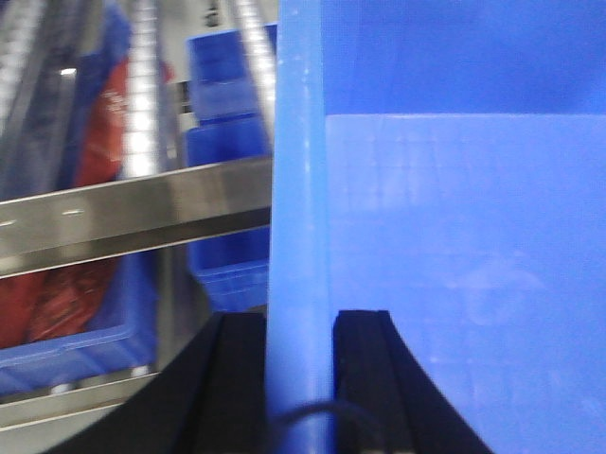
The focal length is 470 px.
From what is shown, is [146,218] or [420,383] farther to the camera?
[146,218]

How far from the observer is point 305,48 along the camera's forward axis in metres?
0.19

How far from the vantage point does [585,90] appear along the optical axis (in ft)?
1.07

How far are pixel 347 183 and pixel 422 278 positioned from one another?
0.08 meters

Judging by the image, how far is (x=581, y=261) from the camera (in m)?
0.29

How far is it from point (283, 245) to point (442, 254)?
0.643ft

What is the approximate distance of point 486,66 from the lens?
312 mm

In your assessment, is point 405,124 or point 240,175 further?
point 240,175

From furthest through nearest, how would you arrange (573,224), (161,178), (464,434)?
(161,178) → (573,224) → (464,434)

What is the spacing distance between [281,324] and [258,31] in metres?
0.58

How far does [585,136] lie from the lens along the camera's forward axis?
327mm

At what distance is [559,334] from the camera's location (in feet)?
0.89

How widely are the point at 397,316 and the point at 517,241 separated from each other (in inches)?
3.57

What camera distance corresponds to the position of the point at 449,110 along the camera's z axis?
0.33 metres

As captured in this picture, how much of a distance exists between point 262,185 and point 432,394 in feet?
1.15

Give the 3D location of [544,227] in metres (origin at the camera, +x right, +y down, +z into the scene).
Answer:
(0.160, 0.014, 0.299)

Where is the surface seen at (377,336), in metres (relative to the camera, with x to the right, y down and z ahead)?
(0.018, 0.027, 0.099)

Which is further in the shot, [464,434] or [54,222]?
[54,222]

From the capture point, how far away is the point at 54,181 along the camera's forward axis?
1.728ft

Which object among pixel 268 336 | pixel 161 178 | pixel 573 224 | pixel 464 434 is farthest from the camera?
pixel 161 178

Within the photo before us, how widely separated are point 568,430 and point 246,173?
0.29 m

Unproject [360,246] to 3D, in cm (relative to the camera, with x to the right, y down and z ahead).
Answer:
(4.3, 2.6, 29.7)

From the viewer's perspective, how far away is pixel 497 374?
257 mm
